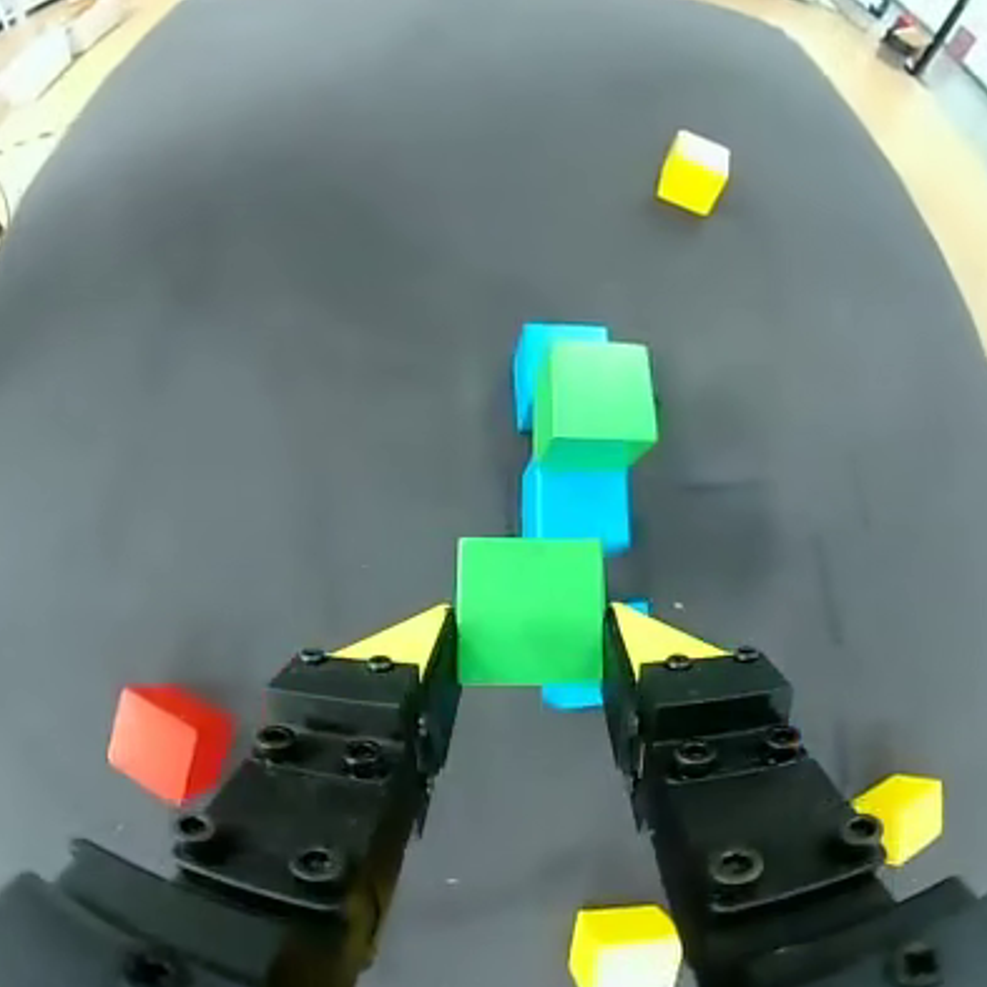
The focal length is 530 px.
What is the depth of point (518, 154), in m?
0.264
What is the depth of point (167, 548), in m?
0.155
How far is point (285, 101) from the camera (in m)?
0.258
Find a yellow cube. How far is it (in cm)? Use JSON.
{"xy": [696, 161], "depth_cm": 24.3}
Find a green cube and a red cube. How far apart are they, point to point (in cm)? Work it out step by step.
Green cube: at (528, 598), depth ≈ 9.8 cm
Red cube: at (172, 737), depth ≈ 10.7 cm
Difference in the image plane ≈ 12.4 cm
Depth difference = 10.7 - 9.8 = 0.9 cm
Total distance = √(difference in the image plane² + depth difference²) = √(12.4² + 0.9²) = 12.4 cm
